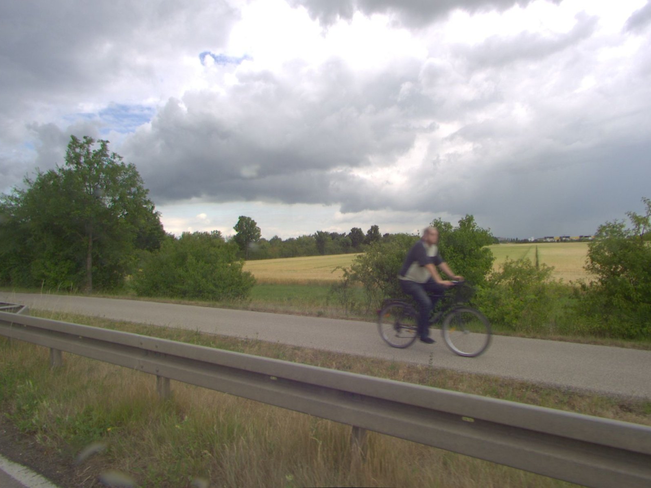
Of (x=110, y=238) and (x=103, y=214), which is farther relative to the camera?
(x=110, y=238)

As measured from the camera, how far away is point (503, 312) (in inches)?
318

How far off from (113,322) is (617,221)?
36.1 ft

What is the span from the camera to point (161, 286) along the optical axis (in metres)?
14.2

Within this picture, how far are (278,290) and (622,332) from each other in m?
20.3

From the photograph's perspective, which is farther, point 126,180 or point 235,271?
point 126,180

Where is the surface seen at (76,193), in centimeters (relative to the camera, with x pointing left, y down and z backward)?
(970, -188, -1618)

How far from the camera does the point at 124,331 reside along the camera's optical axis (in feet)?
25.9

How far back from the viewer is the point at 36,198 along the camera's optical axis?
1777cm

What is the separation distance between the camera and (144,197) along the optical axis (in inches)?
669

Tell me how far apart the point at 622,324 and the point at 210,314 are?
8.78 m

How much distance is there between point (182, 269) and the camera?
1502cm

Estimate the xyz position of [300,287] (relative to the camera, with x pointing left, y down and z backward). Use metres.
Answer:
(1.53, 2.67, -25.56)

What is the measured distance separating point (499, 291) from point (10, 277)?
2275 cm

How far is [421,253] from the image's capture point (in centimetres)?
606

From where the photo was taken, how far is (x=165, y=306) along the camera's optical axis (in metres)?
11.7

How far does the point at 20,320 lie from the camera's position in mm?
4892

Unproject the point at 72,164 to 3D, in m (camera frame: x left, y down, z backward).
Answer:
(9.76, -2.95, -16.09)

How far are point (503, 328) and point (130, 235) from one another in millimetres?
15573

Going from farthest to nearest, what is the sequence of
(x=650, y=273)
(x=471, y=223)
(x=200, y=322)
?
(x=471, y=223) → (x=200, y=322) → (x=650, y=273)

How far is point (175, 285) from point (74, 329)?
6806mm

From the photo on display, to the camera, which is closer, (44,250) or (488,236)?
(488,236)

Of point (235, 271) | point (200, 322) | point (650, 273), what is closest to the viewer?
point (650, 273)
